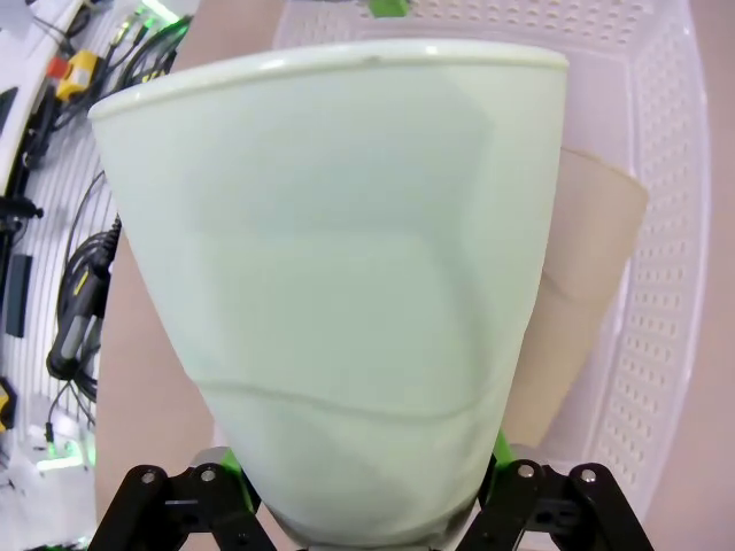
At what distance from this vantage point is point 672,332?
5.92 inches

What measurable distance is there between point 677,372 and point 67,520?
66.8 cm

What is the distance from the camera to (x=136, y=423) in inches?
11.58

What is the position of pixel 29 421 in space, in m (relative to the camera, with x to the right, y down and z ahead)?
(-0.599, 0.231, 0.534)

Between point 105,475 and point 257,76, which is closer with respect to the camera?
point 257,76

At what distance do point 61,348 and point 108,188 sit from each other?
0.24 metres

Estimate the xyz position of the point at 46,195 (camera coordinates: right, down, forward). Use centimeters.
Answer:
(-57.1, -16.8, 57.0)

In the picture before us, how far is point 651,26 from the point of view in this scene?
15.8 cm

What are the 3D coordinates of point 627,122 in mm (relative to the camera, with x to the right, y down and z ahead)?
(168, -110, 220)

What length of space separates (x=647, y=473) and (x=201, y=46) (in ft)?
1.48

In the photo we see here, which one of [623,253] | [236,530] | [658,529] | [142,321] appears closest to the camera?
[236,530]

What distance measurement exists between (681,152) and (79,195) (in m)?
0.72

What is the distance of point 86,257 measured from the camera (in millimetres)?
479

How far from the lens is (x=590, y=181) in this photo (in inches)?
5.20

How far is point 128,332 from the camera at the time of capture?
0.998ft

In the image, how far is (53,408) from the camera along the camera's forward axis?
1.645 ft

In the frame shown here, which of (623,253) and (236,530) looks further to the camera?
(623,253)

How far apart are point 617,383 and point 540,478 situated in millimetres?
156

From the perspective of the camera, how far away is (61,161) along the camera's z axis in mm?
568

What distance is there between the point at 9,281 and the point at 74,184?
236 millimetres

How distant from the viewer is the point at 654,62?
172 mm

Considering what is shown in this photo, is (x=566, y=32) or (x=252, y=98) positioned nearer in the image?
(x=252, y=98)

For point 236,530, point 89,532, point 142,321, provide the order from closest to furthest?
point 236,530 < point 142,321 < point 89,532
